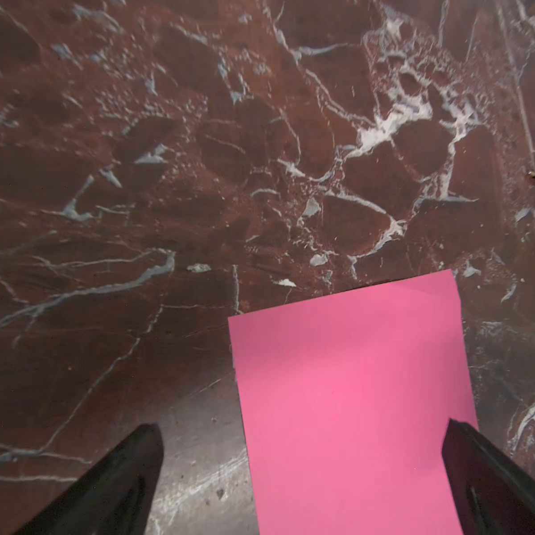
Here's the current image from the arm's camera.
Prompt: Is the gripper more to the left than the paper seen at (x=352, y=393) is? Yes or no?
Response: Yes.

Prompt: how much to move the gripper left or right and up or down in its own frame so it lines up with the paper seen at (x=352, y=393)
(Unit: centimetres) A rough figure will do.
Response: 3 centimetres to the right, 7 centimetres down.

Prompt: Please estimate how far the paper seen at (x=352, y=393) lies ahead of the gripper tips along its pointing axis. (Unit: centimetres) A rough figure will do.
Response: 8 centimetres.

